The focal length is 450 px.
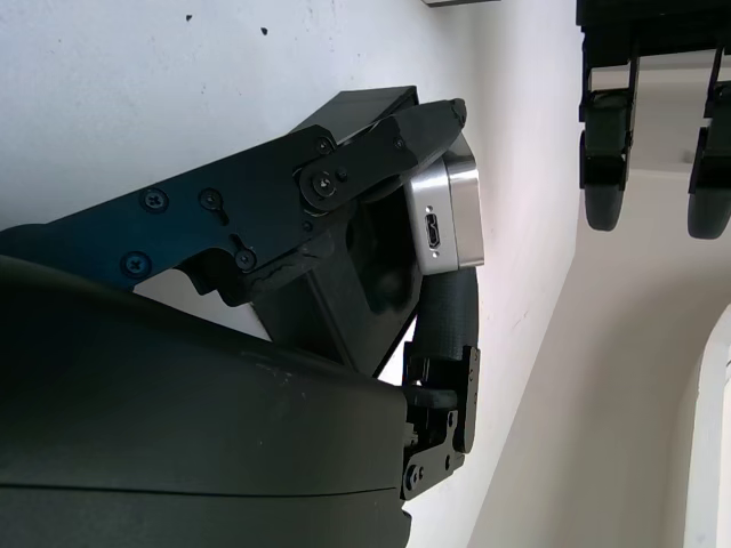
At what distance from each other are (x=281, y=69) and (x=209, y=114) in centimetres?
3.5

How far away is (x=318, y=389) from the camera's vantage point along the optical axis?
77 millimetres

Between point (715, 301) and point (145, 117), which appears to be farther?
point (715, 301)

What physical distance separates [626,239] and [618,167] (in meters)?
0.842

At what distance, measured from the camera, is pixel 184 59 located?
0.412 ft

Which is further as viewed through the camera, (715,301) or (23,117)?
(715,301)

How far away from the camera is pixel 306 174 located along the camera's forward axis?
8.7 centimetres

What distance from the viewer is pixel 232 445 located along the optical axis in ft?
0.210

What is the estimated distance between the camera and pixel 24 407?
0.045 m

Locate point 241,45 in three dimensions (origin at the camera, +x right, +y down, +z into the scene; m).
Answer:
(-0.042, -0.072, 0.140)

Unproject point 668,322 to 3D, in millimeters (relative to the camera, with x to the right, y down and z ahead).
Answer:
(557, 90, 844)

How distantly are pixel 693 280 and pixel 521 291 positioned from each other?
575mm

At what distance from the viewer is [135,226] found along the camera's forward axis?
68mm

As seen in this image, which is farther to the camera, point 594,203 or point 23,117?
point 594,203

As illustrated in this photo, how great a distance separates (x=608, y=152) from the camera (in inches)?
9.22

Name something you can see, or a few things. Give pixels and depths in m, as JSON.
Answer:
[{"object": "box", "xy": [342, 114], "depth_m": 0.158}]

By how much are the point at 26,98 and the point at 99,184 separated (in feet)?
0.077

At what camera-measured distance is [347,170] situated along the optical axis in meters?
0.093
